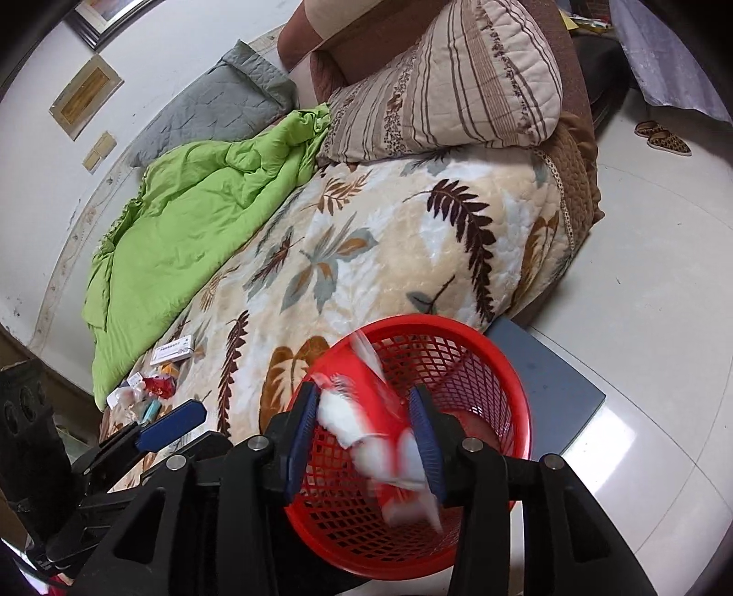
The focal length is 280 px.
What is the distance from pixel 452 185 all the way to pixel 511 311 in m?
0.199

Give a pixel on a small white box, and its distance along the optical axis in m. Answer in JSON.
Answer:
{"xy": [173, 353], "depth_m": 0.479}

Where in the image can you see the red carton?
[385,426]

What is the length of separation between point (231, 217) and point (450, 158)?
2.099 ft

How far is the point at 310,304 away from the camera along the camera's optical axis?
13.34 inches

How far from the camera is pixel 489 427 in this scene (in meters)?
0.299

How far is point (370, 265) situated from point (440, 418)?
0.249 metres

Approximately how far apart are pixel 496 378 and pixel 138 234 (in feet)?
3.626

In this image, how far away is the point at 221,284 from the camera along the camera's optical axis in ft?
1.758

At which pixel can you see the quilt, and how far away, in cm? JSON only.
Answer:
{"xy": [200, 210], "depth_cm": 71.9}

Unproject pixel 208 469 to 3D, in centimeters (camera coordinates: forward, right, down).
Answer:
(7.0, -4.9, 4.8)

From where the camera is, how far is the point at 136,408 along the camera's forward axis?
1.377 feet

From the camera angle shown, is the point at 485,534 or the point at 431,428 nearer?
the point at 485,534

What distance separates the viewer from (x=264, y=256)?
1.776 ft

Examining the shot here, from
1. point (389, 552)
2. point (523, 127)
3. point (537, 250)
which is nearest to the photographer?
point (389, 552)

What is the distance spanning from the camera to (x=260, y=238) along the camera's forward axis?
632 mm

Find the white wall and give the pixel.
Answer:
(41, 183)

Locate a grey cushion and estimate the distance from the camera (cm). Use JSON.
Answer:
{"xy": [210, 114], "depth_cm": 69.6}

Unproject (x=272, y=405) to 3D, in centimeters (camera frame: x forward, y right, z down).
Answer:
(29.1, -9.9, 9.8)

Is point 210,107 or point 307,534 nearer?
point 307,534

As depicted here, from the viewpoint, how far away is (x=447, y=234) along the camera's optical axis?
0.289m

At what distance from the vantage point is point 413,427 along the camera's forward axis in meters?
0.104

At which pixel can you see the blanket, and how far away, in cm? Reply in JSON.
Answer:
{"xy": [367, 257], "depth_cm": 33.0}
